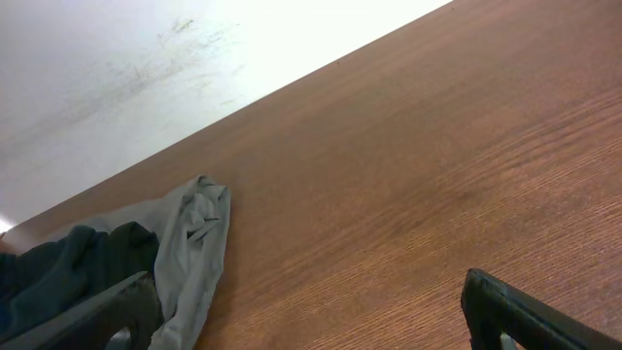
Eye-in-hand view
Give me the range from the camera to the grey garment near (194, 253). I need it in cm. about 30.8 cm
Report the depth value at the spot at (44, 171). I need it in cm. about 57.9 cm
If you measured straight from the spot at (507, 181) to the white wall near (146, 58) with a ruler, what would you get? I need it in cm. about 55.0 cm
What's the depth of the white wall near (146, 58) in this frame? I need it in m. about 0.523 m
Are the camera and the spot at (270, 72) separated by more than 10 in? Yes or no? yes
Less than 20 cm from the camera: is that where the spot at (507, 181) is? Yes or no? no
